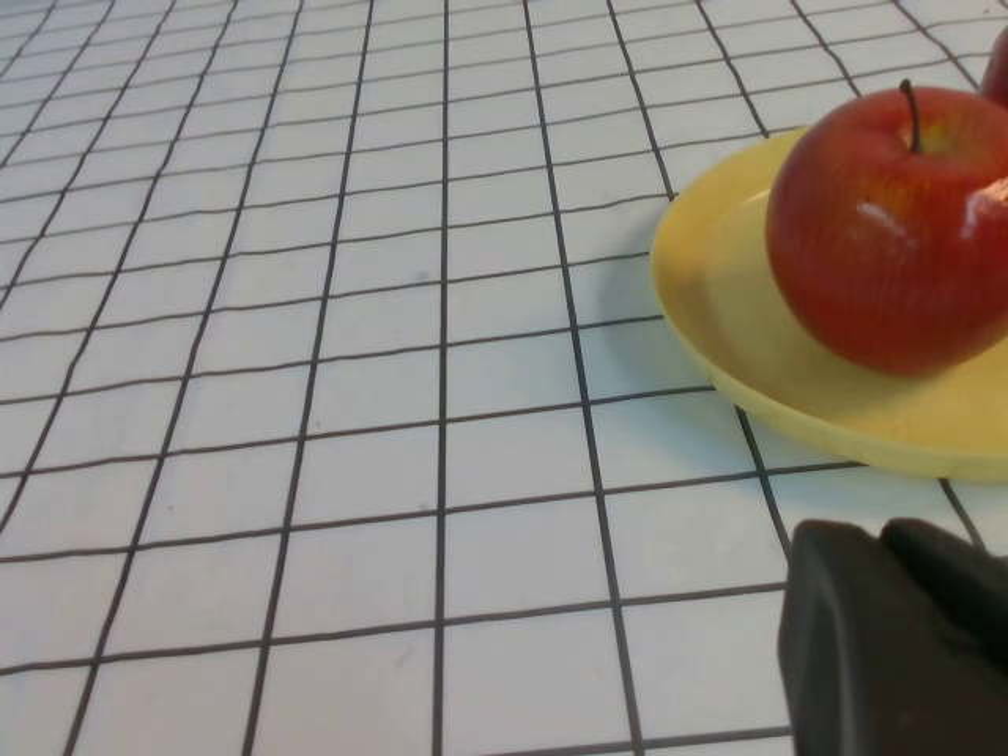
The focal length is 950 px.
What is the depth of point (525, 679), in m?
0.249
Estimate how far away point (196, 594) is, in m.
0.287
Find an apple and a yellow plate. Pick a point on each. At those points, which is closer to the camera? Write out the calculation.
Apple: pixel (887, 211), depth ~ 25.5 cm
Yellow plate: pixel (939, 426), depth ~ 28.7 cm
Comparison: 25.5 < 28.7
Answer: apple
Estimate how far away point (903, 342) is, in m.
0.269
